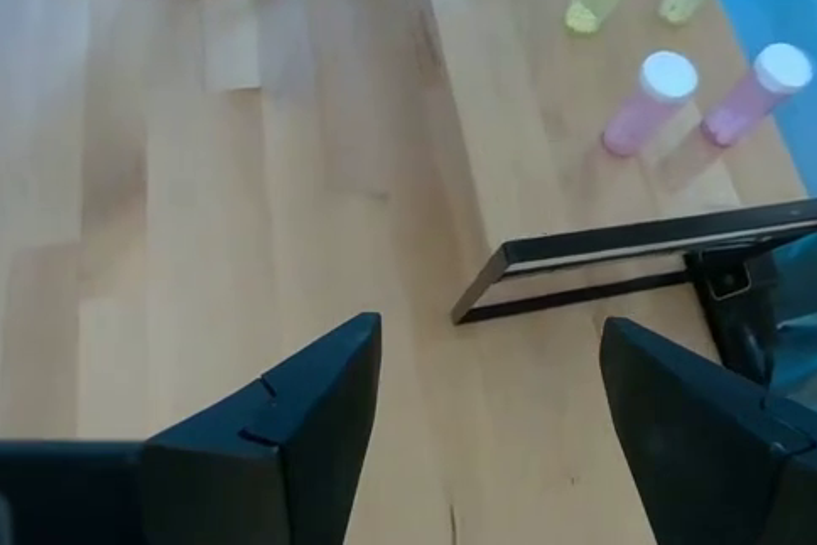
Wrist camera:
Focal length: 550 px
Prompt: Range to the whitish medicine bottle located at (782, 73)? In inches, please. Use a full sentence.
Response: From the viewpoint of this photo, the whitish medicine bottle located at (782, 73) is 10.7in away.

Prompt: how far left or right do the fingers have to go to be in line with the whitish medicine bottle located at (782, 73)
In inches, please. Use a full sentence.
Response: The sideways correction needed to align the end effector with the whitish medicine bottle located at (782, 73) is 6.3in right.

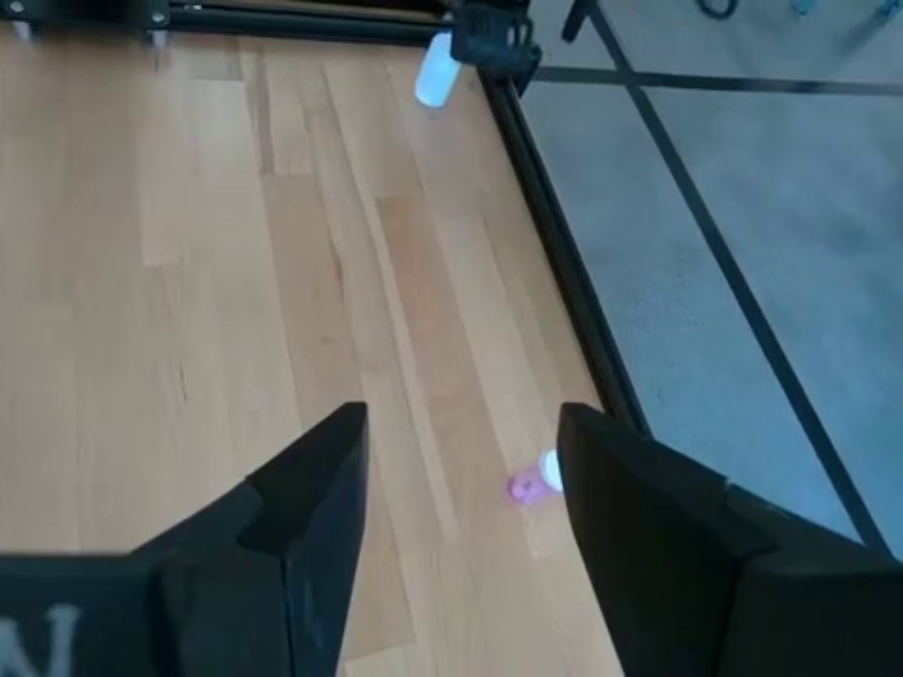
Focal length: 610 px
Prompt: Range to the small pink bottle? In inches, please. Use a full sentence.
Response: From the viewpoint of this photo, the small pink bottle is 16.9in away.

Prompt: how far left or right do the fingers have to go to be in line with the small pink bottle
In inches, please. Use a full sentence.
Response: The sideways correction needed to align the end effector with the small pink bottle is 3.4in right.

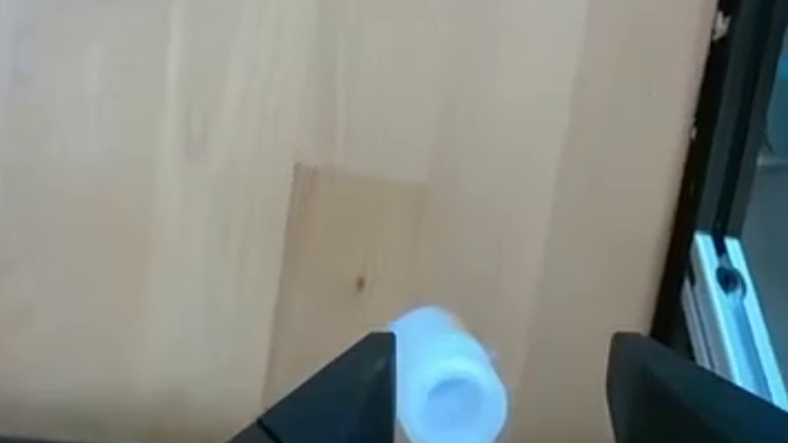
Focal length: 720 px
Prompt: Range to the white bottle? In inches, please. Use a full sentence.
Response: From the viewpoint of this photo, the white bottle is 8.3in away.

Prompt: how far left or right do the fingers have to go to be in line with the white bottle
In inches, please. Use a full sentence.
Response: The sideways correction needed to align the end effector with the white bottle is 0.2in left.

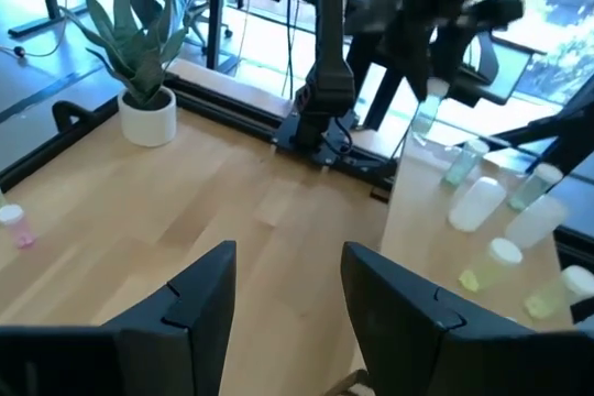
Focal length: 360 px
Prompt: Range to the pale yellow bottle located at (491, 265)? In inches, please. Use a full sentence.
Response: From the viewpoint of this photo, the pale yellow bottle located at (491, 265) is 12.8in away.

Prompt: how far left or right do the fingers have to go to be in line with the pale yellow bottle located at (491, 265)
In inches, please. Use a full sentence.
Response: The sideways correction needed to align the end effector with the pale yellow bottle located at (491, 265) is 8.1in right.

